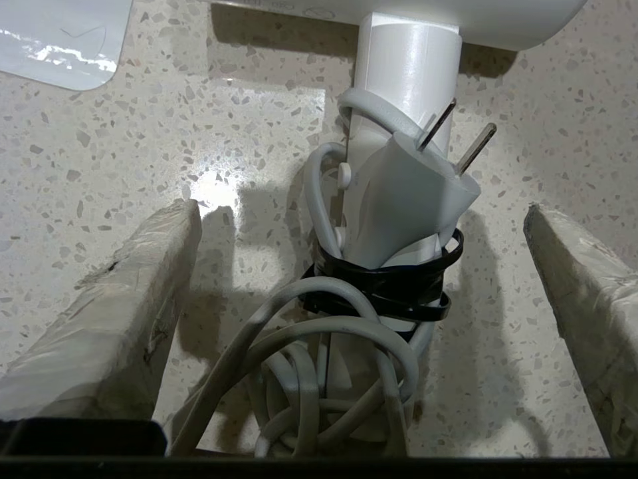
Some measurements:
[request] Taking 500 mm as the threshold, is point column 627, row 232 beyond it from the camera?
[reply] no
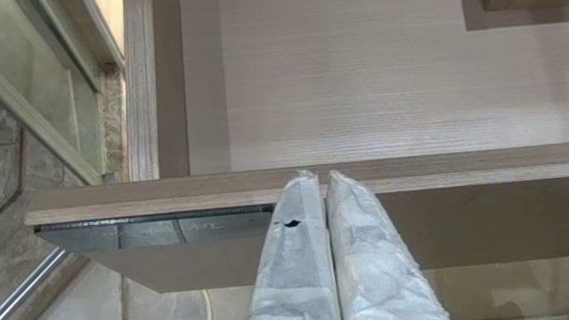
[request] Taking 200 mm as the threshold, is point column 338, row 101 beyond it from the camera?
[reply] yes
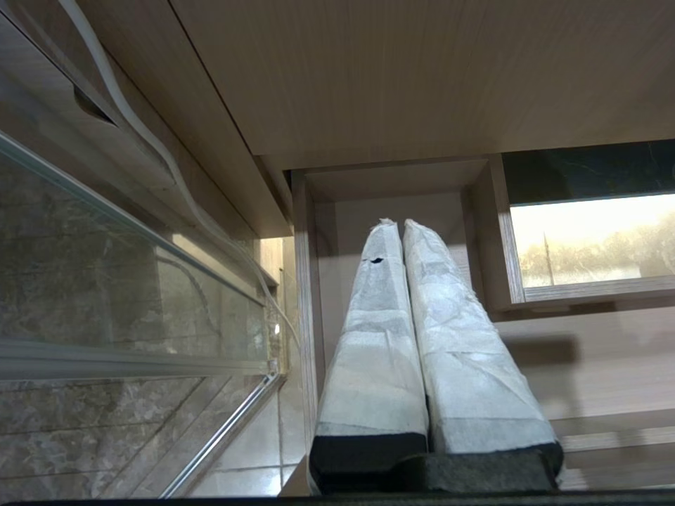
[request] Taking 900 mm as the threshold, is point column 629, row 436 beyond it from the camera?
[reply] no
